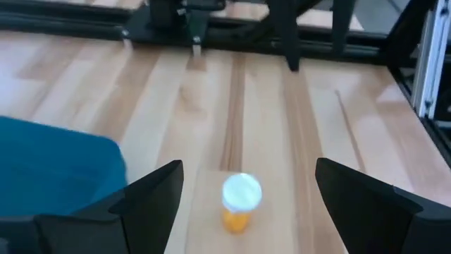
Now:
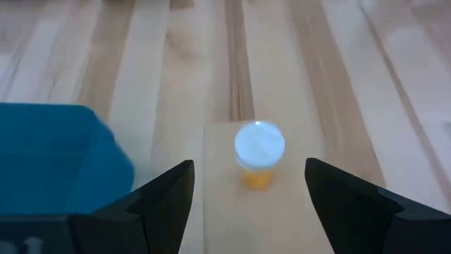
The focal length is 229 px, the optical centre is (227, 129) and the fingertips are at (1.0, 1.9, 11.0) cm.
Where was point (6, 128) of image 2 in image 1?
[33, 146]
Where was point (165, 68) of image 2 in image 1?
[173, 116]
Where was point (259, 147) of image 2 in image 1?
[242, 193]
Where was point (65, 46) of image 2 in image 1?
[92, 84]
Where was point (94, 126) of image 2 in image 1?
[113, 158]
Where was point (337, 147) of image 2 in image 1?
[307, 205]
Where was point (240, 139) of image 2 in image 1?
[227, 185]
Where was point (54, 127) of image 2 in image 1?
[76, 152]
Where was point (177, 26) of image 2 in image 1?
[189, 84]
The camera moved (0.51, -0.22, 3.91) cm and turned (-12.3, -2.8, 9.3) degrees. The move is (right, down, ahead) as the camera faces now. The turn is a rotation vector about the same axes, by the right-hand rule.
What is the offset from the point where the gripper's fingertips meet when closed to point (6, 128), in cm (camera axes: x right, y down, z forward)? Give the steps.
In image 1: (33, 146)
Lens distortion: small
Without the rotation = (33, 146) rotated by (12.3, 2.8, -9.3) degrees = (54, 126)
Disparity in x = 54 - 6 = 48 px
Pixels from centre = 54 - 227 = -173 px
Depth = (focal length · move right - pixels from centre · move ahead) / disparity = (229 · 0.51 - (-173) · 3.91) / 48 = (116.79 - (-676.43)) / 48 = 793.22 / 48 = 16.5 cm
Right of the camera ≈ -16.1 cm
Down from the camera ≈ -0.1 cm
Offset = (right, down, depth) - fingertips = (-16.1, -0.1, 16.5) - (1.0, 1.9, 11.0) = (-17.1, -2.0, 5.5) cm
Is that point where the fingertips would close? no
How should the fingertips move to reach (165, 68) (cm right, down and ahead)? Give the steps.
In image 1: (173, 116)
Lens distortion: small
Without the rotation = (173, 116) rotated by (12.3, 2.8, -9.3) degrees = (178, 74)
Disparity in x = 178 - 165 = 13 px
Pixels from centre = 178 - 227 = -49 px
Depth = (focal length · move right - pixels from centre · move ahead) / disparity = (229 · 0.51 - (-49) · 3.91) / 13 = (116.79 - (-191.59)) / 13 = 308.38 / 13 = 23.7 cm
Right of the camera = (x - centre x) · depth / focal length = (165 - 227) · 23.7 / 229 = -6.4 cm
Down from the camera = (y - centre y) · depth / focal length = (68 - 129) · 23.7 / 229 = -6.3 cm
Offset = (right, down, depth) - fingertips = (-6.4, -6.3, 23.7) - (1.0, 1.9, 11.0) = (-7.4, -8.2, 12.7) cm
Is that point where the fingertips would close? no
